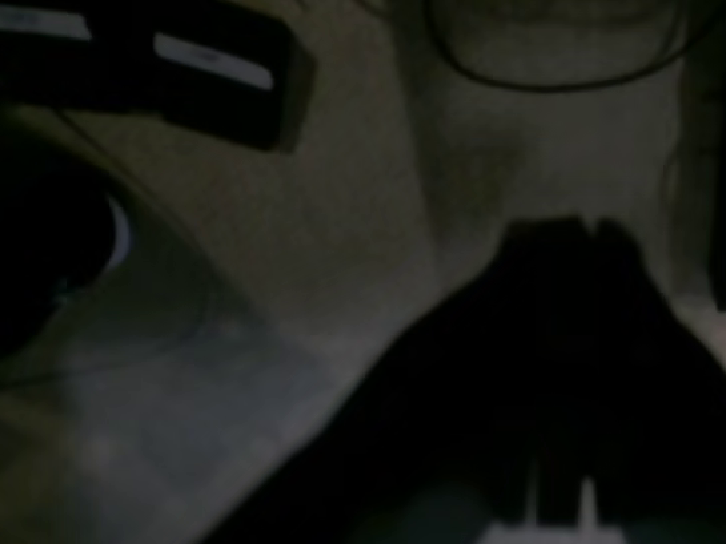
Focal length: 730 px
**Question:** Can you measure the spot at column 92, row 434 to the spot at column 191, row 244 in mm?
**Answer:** 364 mm.

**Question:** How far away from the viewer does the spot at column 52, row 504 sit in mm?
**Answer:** 1137 mm.

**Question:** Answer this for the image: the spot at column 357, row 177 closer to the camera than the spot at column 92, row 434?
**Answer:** Yes.

